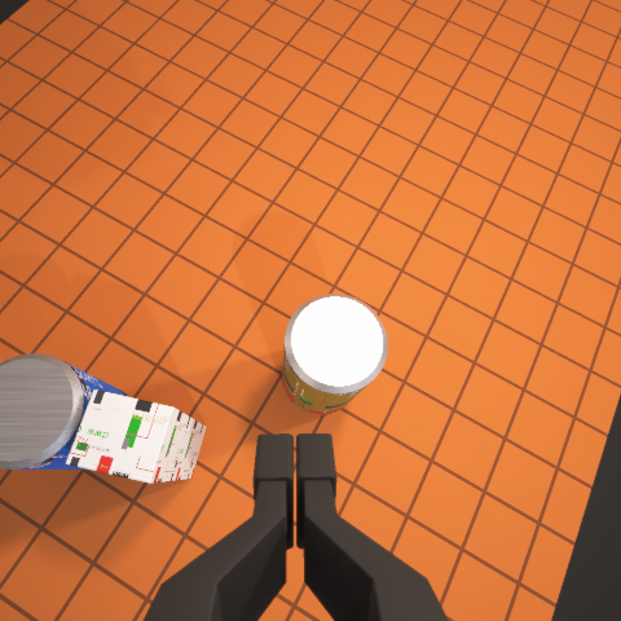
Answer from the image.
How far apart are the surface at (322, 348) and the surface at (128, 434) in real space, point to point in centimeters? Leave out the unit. 12.2
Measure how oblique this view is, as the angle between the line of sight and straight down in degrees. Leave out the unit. 20
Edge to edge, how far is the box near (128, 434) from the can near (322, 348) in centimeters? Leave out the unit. 7.2
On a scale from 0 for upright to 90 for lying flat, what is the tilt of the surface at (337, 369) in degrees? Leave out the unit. 90
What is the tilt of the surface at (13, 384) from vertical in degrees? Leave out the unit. 90
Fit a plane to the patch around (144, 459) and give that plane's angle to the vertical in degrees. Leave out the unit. 90
